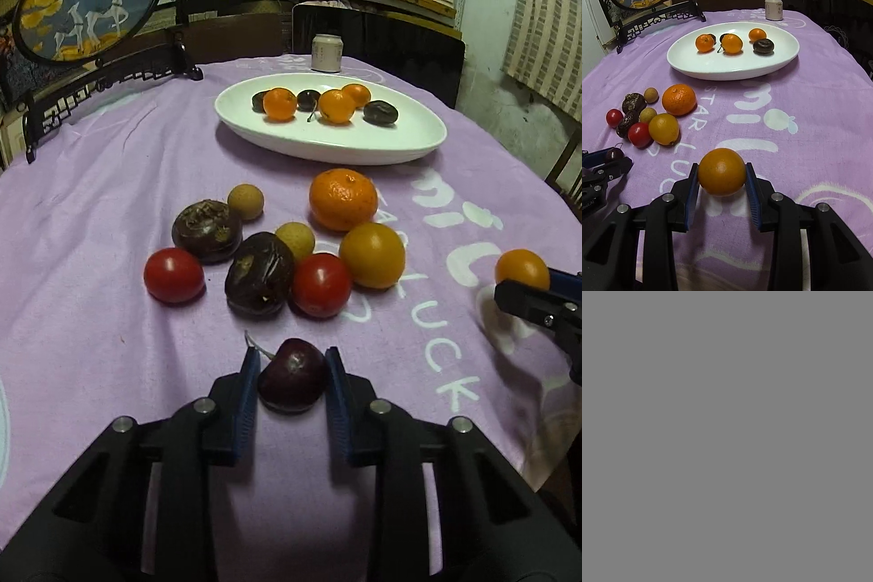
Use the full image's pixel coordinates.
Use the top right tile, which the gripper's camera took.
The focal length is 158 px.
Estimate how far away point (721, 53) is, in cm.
28.9
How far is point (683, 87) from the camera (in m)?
0.193
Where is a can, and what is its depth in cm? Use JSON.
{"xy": [773, 9], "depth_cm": 40.8}
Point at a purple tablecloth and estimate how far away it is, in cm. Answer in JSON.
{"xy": [815, 94], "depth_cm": 19.5}
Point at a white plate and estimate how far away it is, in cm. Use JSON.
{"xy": [687, 63], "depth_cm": 27.9}
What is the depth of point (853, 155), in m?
0.128
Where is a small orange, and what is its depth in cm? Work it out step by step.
Pixel: (722, 171)
Opposite edges: (698, 172), (746, 172)
Span in pixels = 746 - 698 = 48 px
Real span ≈ 3.3 cm
Distance = focal length × real span / span in pixels = 158 × 3.3 / 48 = 10.9 cm
